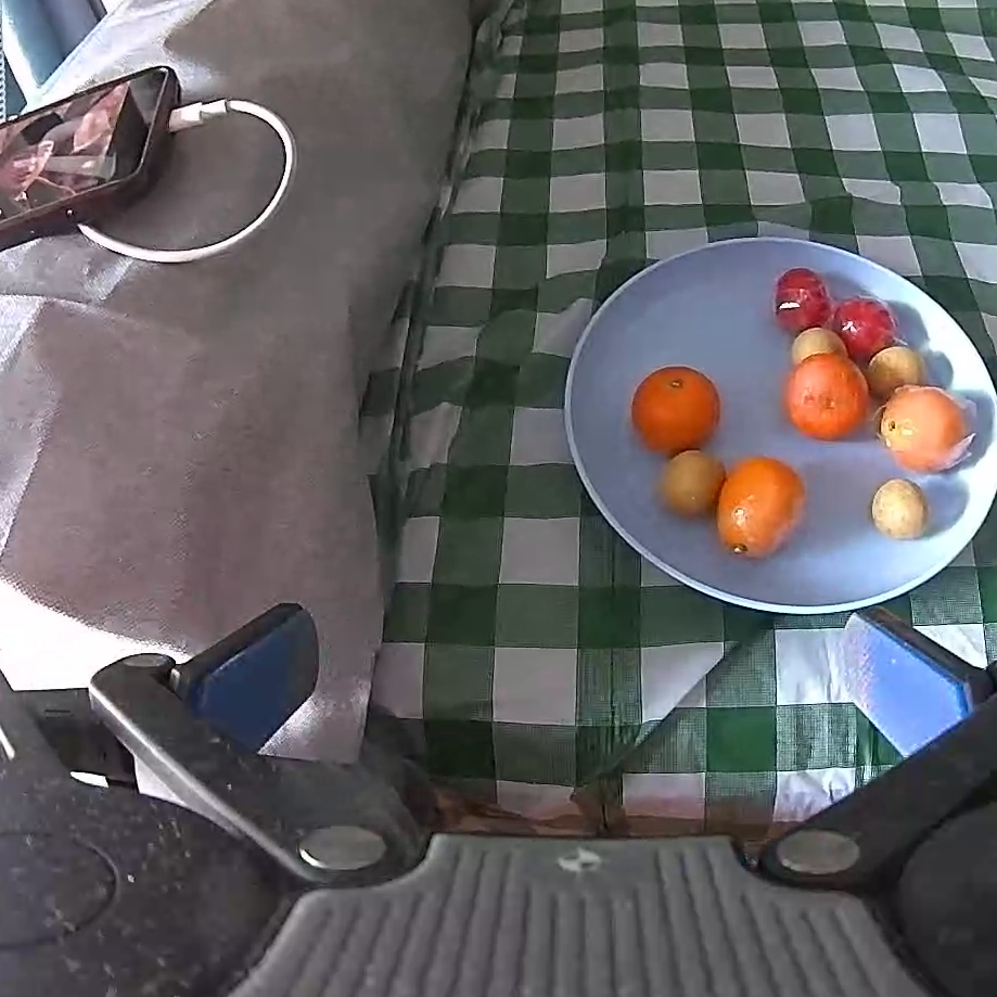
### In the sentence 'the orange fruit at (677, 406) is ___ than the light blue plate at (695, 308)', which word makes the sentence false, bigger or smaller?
Bigger

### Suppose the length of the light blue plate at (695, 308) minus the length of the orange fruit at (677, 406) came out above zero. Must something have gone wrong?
No

